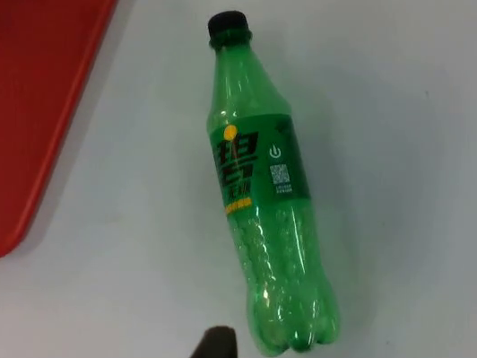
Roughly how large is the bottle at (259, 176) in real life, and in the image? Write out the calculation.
Physical size ≈ 24.5 cm
Endpoints: (221, 12), (301, 352)
Size in pixels = √((301 - 221)² + (352 - 12)²) = 349 px
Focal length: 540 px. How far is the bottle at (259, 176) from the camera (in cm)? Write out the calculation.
Depth = focal length · physical size / size in pixels = 540 · 24.5 / 349 = 37.9 cm
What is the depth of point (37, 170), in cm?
40.3
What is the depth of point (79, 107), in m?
0.419
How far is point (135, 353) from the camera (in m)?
0.392
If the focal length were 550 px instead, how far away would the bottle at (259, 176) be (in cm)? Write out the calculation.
Depth = focal length · physical size / size in pixels = 550 · 24.5 / 349 = 38.6 cm
